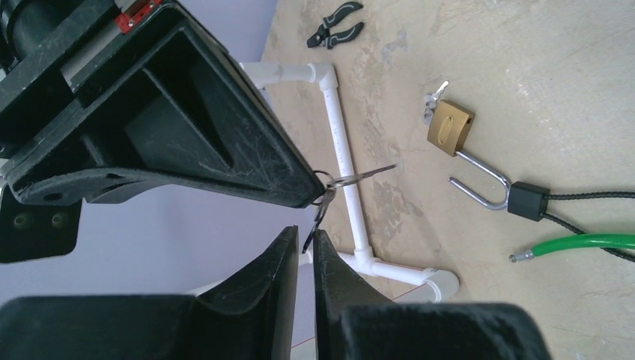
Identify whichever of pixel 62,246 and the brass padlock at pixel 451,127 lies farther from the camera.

brass padlock at pixel 451,127

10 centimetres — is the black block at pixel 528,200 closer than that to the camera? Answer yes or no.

no

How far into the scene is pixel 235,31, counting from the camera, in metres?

0.787

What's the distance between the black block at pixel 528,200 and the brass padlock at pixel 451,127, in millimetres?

118

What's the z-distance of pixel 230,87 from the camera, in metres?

0.120

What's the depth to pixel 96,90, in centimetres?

11.8

